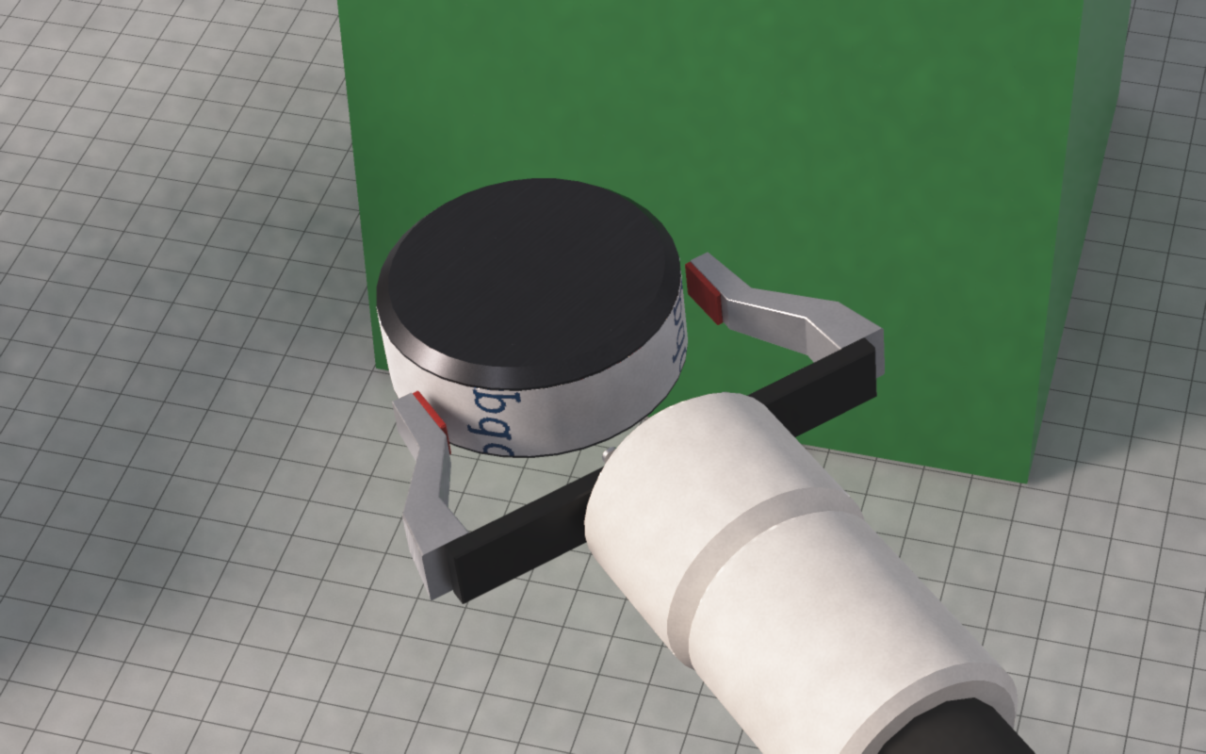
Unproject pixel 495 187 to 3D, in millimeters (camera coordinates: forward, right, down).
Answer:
(805, -31, -54)

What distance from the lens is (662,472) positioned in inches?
27.82

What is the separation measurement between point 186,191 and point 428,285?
1.28 metres

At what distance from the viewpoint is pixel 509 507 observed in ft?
5.89

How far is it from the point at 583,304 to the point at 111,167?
4.396 feet

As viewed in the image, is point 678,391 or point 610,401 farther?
point 678,391

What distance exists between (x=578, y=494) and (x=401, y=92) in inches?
39.88

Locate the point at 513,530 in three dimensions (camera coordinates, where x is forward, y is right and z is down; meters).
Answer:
(0.722, -0.023, 0.039)

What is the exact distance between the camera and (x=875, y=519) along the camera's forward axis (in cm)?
177.9

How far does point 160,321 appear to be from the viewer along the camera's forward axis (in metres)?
1.93

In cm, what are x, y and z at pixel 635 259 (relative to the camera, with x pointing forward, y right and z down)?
(77.8, 0.9, -3.2)

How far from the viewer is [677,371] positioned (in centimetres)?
78.5

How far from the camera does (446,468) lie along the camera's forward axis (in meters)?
0.75

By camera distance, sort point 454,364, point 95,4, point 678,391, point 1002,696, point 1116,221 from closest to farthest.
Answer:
point 1002,696 < point 454,364 < point 678,391 < point 1116,221 < point 95,4

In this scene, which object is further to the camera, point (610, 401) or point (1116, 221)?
point (1116, 221)

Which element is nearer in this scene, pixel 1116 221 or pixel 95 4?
pixel 1116 221

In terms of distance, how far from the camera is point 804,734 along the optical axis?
2.165 ft

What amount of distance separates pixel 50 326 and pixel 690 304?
461mm

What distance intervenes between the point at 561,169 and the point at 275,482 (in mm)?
285

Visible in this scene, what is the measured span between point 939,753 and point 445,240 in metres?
0.23

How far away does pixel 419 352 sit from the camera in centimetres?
76.2

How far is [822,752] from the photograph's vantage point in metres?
0.66

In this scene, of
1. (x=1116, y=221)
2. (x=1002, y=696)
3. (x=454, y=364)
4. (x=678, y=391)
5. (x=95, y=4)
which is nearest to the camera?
(x=1002, y=696)
